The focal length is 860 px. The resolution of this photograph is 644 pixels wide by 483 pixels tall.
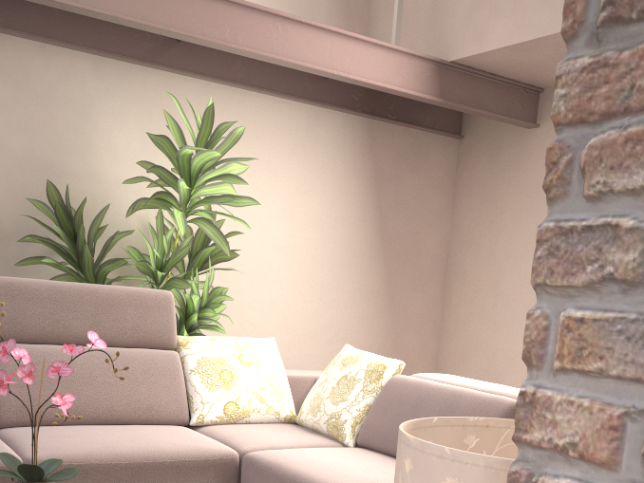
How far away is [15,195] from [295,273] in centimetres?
156

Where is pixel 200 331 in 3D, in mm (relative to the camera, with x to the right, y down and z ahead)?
(-627, 461, 4563)

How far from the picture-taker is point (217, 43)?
4251 mm

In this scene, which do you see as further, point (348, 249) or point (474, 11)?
point (348, 249)

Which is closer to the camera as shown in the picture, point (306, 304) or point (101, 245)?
point (101, 245)

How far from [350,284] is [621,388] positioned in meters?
4.72

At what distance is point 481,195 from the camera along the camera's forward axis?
18.4 ft

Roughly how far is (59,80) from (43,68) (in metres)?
0.08

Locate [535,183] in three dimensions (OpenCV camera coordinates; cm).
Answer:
(124, -33, 520)

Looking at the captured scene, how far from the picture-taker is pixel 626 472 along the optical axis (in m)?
0.72

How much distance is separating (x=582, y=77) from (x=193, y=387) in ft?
10.3

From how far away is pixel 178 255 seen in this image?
13.6 feet

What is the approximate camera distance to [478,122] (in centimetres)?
572

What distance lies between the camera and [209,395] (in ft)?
12.4

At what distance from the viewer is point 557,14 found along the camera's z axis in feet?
13.9

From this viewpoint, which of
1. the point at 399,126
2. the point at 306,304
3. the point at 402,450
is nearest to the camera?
the point at 402,450

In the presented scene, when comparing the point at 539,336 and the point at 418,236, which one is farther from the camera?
the point at 418,236

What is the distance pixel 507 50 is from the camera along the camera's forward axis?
4.59m

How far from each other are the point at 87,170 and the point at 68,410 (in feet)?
5.15

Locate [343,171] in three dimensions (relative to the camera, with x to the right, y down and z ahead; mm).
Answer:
(133, -396, 5437)

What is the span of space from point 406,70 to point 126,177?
5.03ft

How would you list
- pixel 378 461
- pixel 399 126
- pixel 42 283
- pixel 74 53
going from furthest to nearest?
pixel 399 126
pixel 74 53
pixel 42 283
pixel 378 461

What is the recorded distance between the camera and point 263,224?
517cm
